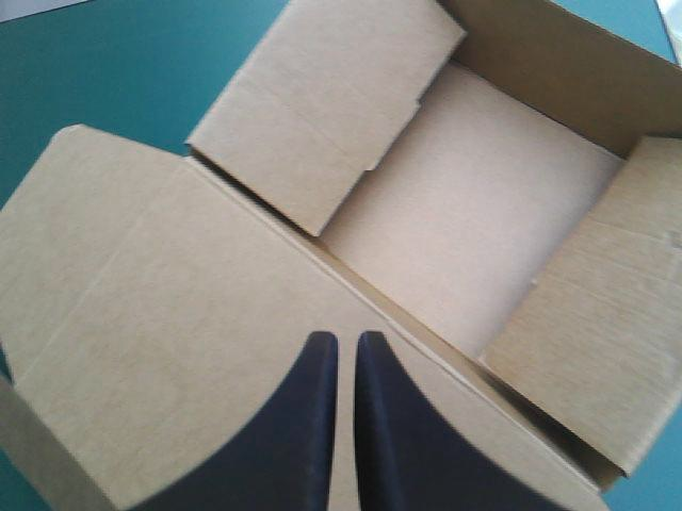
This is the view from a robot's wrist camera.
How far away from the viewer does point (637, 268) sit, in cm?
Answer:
roughly 29.3cm
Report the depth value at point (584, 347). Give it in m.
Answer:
roughly 0.289m
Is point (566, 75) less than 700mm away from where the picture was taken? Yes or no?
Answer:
yes
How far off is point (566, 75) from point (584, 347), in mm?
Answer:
roughly 173mm
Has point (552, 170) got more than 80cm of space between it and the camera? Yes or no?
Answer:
no
